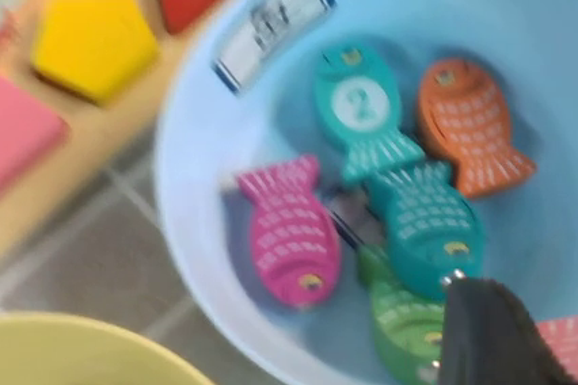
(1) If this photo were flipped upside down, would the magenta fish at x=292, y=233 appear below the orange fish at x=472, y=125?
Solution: no
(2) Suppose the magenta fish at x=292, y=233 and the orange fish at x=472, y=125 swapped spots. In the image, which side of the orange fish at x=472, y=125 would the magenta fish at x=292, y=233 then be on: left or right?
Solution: right
